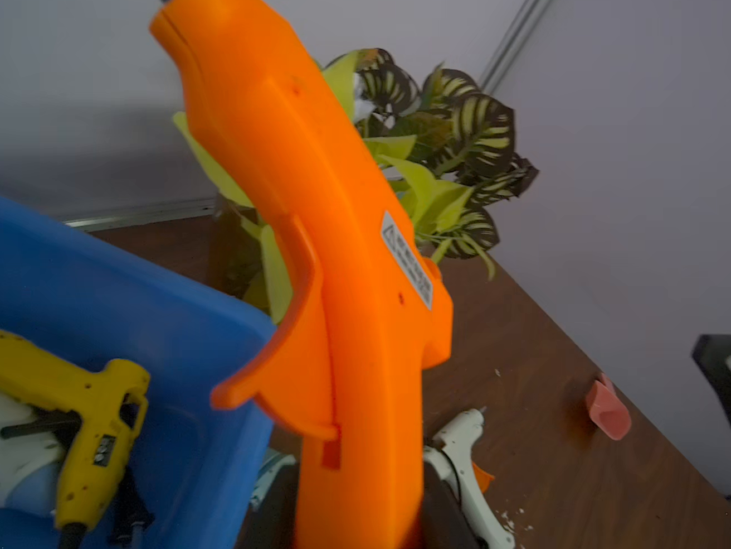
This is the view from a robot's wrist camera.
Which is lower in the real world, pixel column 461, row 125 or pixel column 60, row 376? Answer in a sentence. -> The one that's lower is pixel column 60, row 376.
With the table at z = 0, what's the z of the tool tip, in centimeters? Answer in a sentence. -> The fingertips are 25.5 centimetres off the table.
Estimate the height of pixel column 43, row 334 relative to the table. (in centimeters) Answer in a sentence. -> Relative to the table, the height of pixel column 43, row 334 is 2.8 centimetres.
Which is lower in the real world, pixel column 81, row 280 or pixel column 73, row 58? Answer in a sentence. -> Of pixel column 81, row 280 and pixel column 73, row 58, pixel column 81, row 280 is lower.
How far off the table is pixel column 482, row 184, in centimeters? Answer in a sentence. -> Pixel column 482, row 184 is 23.5 centimetres above the table.
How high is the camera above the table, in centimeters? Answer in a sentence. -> The lens's height over the table is 34.9 centimetres.
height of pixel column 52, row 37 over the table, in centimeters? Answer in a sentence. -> Measured up from the table, pixel column 52, row 37 is at 17.7 centimetres.
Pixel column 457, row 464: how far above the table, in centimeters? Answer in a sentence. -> Pixel column 457, row 464 is 2.4 centimetres above the table.
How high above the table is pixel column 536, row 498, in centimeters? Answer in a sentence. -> Pixel column 536, row 498 is 0.0 centimetres above the table.
